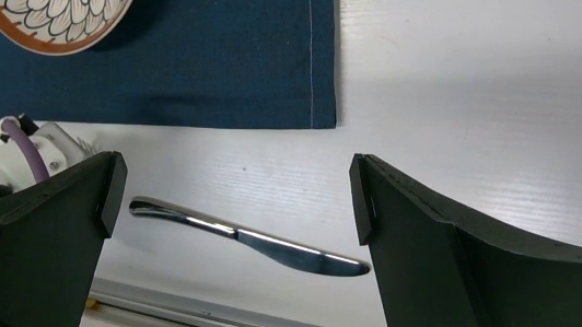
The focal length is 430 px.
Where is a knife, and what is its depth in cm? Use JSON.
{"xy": [243, 236], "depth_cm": 36.7}
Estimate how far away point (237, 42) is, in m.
0.329
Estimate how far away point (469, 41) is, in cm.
27.0
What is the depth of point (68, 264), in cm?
11.2
